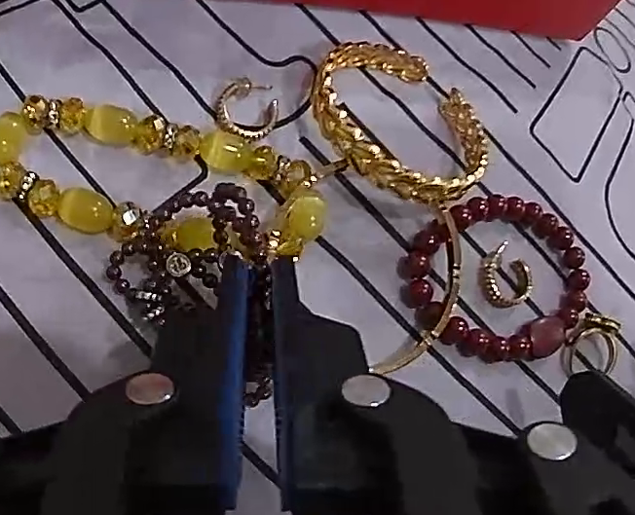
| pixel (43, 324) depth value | 13.0cm |
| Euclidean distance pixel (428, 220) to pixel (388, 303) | 3.0cm |
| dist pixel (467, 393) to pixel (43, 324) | 11.4cm |
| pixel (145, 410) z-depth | 7.5cm |
